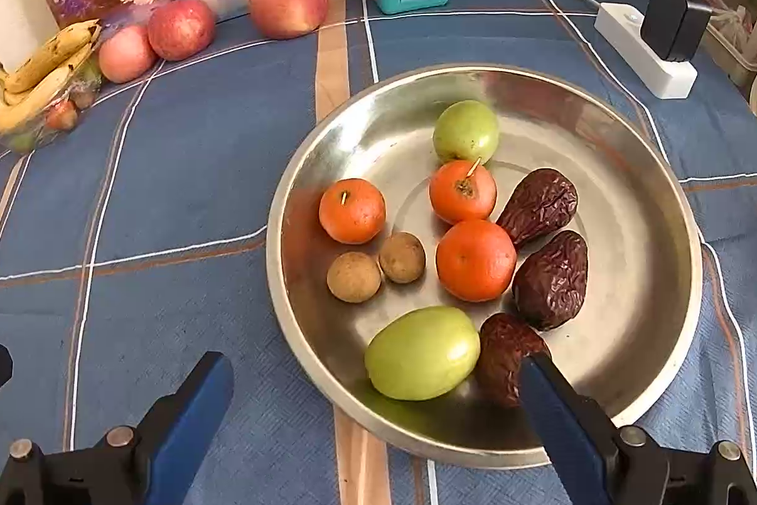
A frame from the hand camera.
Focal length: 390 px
Would pulling the dark wrinkled date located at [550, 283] to the right bring it closer to the centre of the photo?
Answer: No.
If you kept only the pixel columns with index above width / 2, would the dark wrinkled date still be visible?
Answer: Yes.
